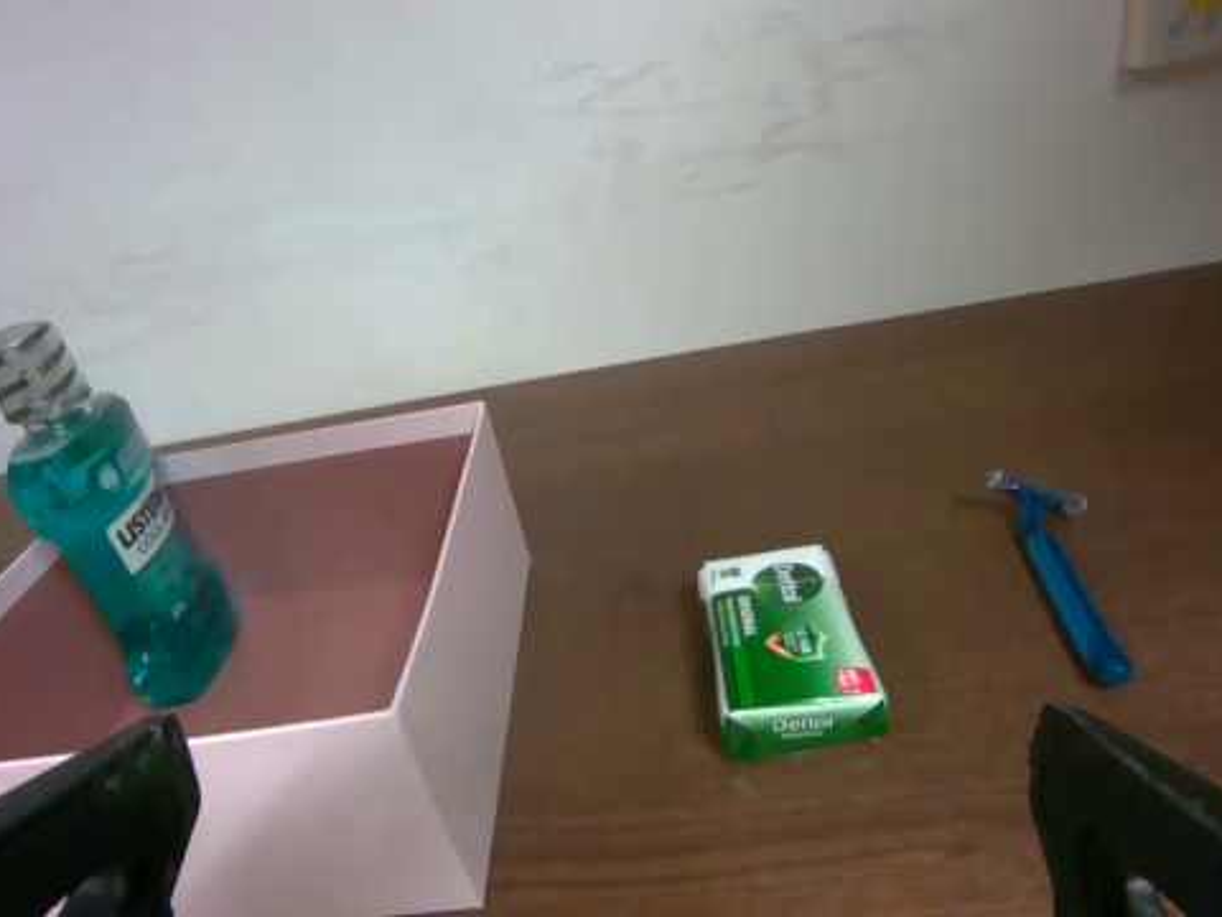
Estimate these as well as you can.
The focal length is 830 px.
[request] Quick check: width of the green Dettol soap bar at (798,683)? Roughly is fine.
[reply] 0.05 m
